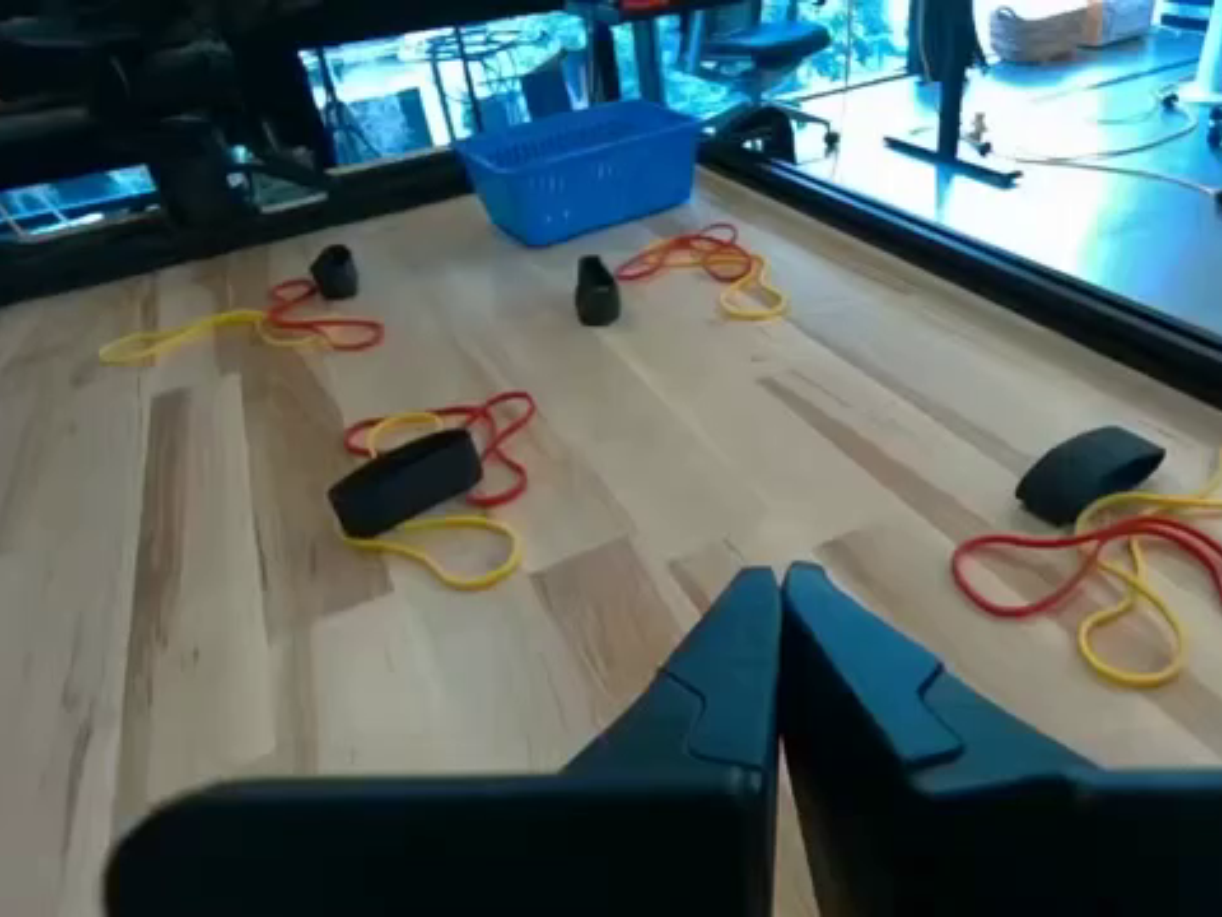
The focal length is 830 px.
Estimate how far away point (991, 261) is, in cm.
43.2
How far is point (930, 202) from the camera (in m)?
2.921
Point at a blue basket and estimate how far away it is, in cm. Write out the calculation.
Pixel: (591, 166)
Endpoints: (482, 198), (696, 143)
Size in the image = sqrt((696 - 482)^2 + (198 - 143)^2) = 221 px
Physical size ≈ 15.1 cm
Depth = focal length * physical size / size in the image = 830 * 15.1 / 221 = 56.7 cm
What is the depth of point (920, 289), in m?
0.451
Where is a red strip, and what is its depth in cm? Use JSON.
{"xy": [1151, 526], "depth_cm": 27.7}
